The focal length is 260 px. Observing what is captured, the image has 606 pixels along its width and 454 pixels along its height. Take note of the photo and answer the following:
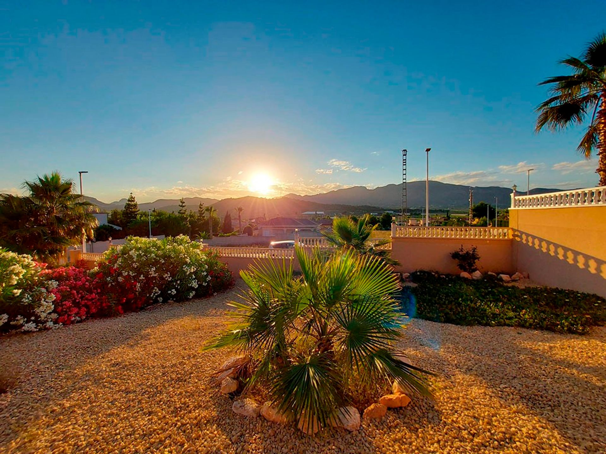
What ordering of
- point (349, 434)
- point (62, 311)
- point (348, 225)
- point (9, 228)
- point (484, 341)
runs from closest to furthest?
1. point (349, 434)
2. point (484, 341)
3. point (62, 311)
4. point (348, 225)
5. point (9, 228)

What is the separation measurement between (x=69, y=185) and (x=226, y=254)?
7204mm

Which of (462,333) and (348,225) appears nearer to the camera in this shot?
(462,333)

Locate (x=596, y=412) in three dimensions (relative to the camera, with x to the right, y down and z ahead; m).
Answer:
(2.82, 1.79, 2.46)

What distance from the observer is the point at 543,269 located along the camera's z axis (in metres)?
7.84

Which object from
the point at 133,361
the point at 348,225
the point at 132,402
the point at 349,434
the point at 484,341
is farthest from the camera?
the point at 348,225

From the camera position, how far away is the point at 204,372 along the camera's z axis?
3.24 m

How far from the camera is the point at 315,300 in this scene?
98.0 inches

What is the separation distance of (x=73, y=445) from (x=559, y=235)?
10715mm

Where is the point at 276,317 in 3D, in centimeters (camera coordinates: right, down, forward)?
(-25, 86, 242)

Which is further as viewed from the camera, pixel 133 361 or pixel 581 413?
pixel 133 361

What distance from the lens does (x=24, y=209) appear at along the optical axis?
31.3ft

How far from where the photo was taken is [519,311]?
18.2 feet

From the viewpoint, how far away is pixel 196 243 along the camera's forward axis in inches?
333

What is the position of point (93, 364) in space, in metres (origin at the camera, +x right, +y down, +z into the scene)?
(-2.82, 1.85, 3.45)

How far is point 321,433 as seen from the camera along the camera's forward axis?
7.28ft

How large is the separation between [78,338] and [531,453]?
6.09m

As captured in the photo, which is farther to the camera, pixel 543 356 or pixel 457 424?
pixel 543 356

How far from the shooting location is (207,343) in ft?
12.1

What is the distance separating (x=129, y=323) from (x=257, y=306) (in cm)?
416

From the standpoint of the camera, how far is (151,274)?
668cm

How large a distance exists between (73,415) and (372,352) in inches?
116

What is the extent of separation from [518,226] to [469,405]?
29.3ft
